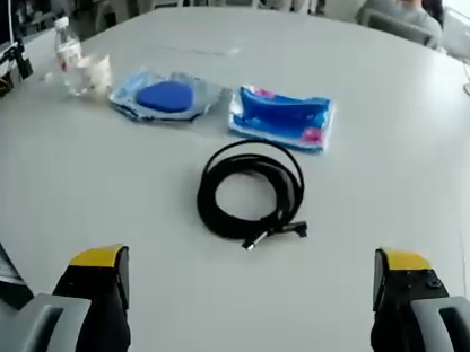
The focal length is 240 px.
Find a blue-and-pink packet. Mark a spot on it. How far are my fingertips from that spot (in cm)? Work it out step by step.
Where the fingertips would meet: pixel (267, 243), depth ≈ 12.8 cm
Blue-and-pink packet: pixel (280, 116), depth ≈ 32.4 cm
Ahead = object depth - fingertip depth = 32.4 - 12.8 = 19.6 cm
Right of the fingertips ≈ 3.5 cm
Down from the fingertips ≈ -9.5 cm
Distance = sqrt(ahead^2 + right^2 + down^2) = sqrt(19.6^2 + 3.5^2 + (-9.5)^2) = 22.1 cm
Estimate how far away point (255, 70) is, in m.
0.464
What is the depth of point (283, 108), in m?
0.318
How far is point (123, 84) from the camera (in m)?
0.391
